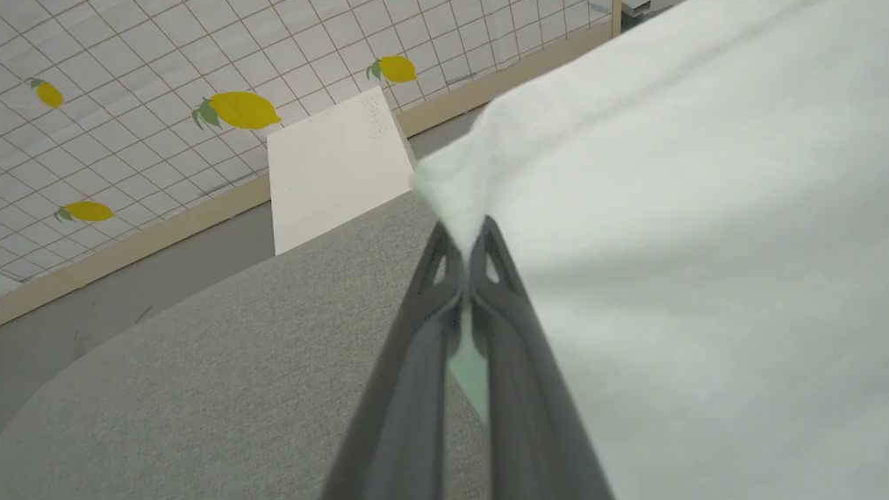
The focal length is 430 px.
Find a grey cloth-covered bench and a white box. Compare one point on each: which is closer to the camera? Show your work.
Grey cloth-covered bench: pixel (225, 399), depth ≈ 25.0 cm
White box: pixel (333, 167), depth ≈ 68.5 cm
Compare the depths: 25.0 < 68.5
Answer: grey cloth-covered bench
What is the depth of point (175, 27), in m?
0.60
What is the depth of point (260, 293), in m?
0.30
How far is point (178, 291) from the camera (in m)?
0.82
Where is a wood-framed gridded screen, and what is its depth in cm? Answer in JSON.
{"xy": [154, 30], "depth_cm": 59.4}
